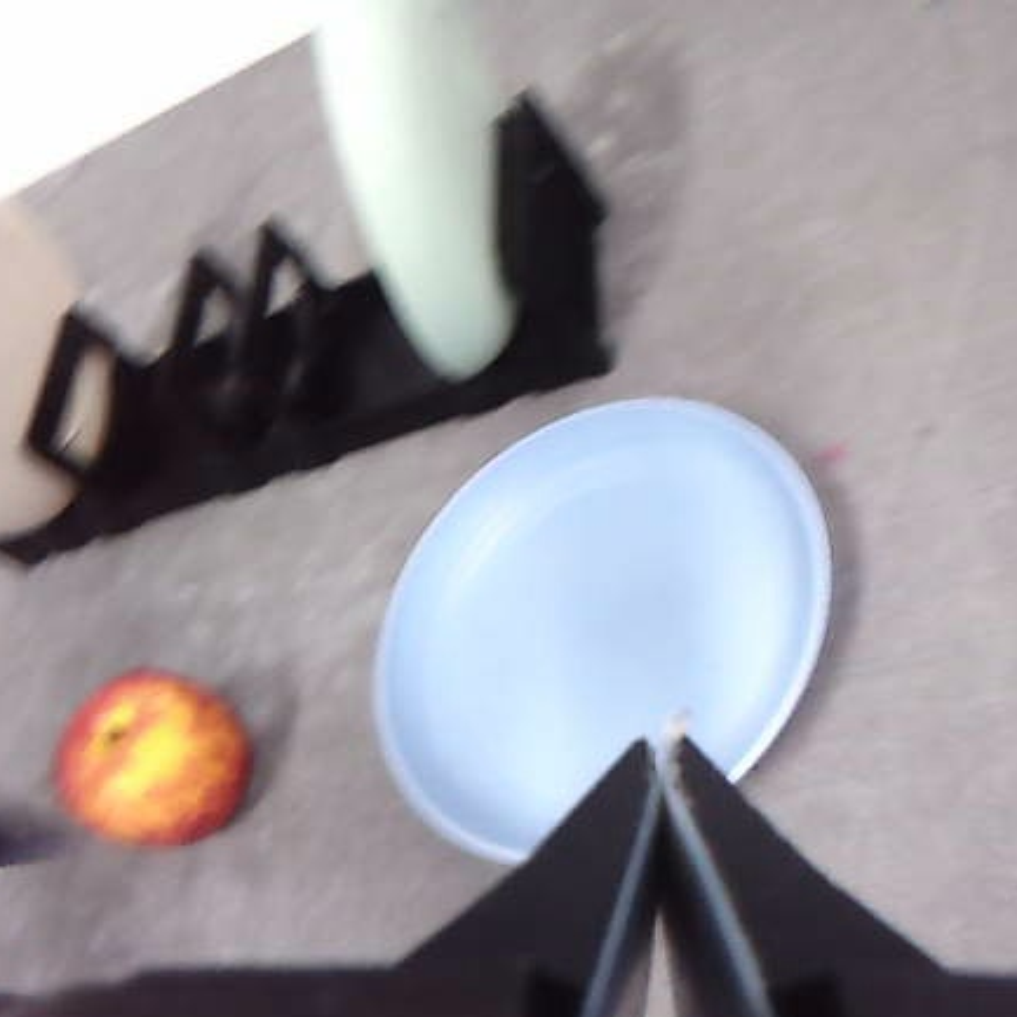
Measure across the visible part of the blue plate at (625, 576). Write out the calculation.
Physical size ≈ 19.9 cm
Opposite edges: (375, 701), (826, 532)
Apparent size = √((826 - 375)² + (701 - 532)²) = 482 px
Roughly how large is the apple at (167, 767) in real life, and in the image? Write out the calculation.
Physical size ≈ 7.9 cm
Opposite edges: (70, 719), (238, 803)
Apparent size = √((238 - 70)² + (803 - 719)²) = 188 px
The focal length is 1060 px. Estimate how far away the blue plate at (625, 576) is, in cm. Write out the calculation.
Distance = focal length · physical size / apparent size = 1060 · 19.9 / 482 = 43.8 cm
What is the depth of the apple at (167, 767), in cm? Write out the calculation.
Distance = focal length · physical size / apparent size = 1060 · 7.9 / 188 = 44.5 cm
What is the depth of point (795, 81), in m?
0.547
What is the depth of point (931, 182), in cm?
47.7
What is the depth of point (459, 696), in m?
0.456
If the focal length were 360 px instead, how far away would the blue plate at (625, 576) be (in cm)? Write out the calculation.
Distance = focal length · physical size / apparent size = 360 · 19.9 / 482 = 14.9 cm
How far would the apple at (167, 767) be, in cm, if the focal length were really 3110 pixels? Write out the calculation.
Distance = focal length · physical size / apparent size = 3110 · 7.9 / 188 = 130.7 cm
